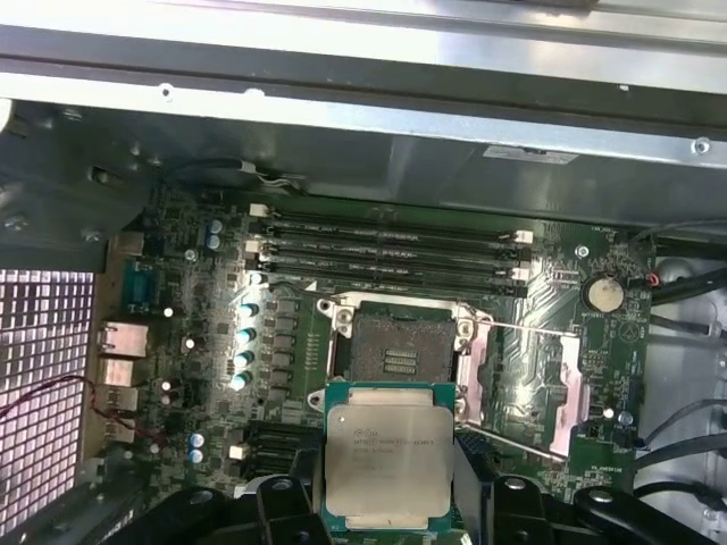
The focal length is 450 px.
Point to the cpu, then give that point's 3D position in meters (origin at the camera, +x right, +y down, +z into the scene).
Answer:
(385, 460), at (0.008, 0.061, 0.152)

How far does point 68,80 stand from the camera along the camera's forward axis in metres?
0.117

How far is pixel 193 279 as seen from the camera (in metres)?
0.268

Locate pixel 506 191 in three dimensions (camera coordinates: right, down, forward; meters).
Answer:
(0.069, -0.042, 0.214)

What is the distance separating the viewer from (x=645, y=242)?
0.263m

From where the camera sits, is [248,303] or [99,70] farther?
[248,303]

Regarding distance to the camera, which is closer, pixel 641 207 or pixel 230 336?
pixel 641 207

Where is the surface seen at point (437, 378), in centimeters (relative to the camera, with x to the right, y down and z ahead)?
(4.4, 5.8, 26.2)

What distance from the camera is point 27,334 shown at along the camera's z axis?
0.617 ft

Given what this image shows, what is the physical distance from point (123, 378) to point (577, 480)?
265 millimetres

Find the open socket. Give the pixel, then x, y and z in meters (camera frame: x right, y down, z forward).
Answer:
[394,345], at (0.019, 0.039, 0.263)

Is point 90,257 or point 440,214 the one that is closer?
point 90,257

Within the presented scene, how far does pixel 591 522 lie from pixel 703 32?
32.2 cm

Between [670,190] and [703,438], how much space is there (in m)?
0.122

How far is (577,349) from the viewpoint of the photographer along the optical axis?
0.867ft

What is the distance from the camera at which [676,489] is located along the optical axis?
0.867 ft

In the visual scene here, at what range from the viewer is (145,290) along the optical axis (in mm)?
264

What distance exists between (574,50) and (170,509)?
1.062 ft

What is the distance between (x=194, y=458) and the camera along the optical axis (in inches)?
10.21
